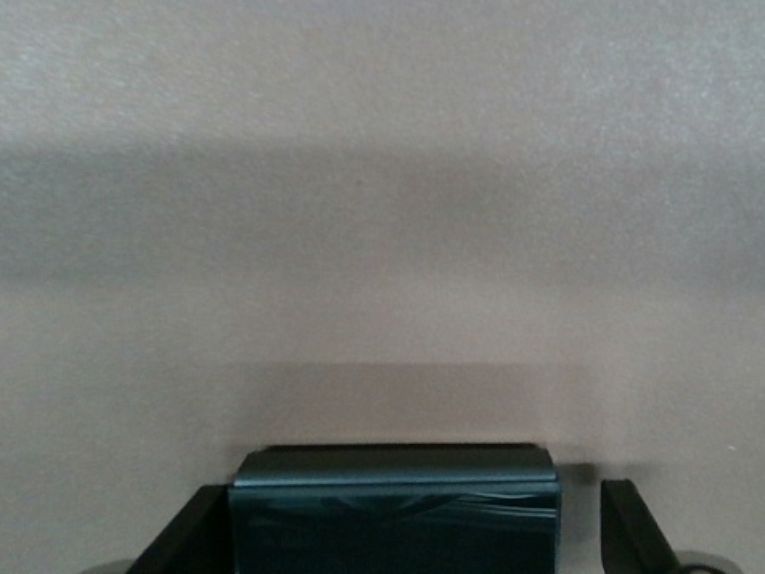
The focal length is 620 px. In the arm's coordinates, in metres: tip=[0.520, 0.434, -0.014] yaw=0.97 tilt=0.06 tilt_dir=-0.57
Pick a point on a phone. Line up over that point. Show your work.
Phone: at (396, 557)
Spot straight below the gripper: (419, 494)
Gap right in the image: about -0.003 m
Gap up in the image: about 0.006 m (measured in the arm's xy plane; from this camera angle, the point appears below the landing spot)
Image right, in the arm's axes = (cos(yaw), sin(yaw)) = (cos(0.97), sin(0.97)) = (0.565, 0.825)
Image up, in the arm's axes = (-sin(yaw), cos(yaw)) = (-0.825, 0.565)
Move = gap right * image right + gap up * image up = -0.003 * (0.565, 0.825) + 0.006 * (-0.825, 0.565) = (-0.007, 0.001) m
New position = tip + move = (0.520, 0.434) + (-0.007, 0.001) = (0.513, 0.435) m
Length of the move = sqrt((-0.007)^2 + 0.001^2) = 0.007 m
Lined up already (within 0.02 m)? 0.007 < 0.02, so yes
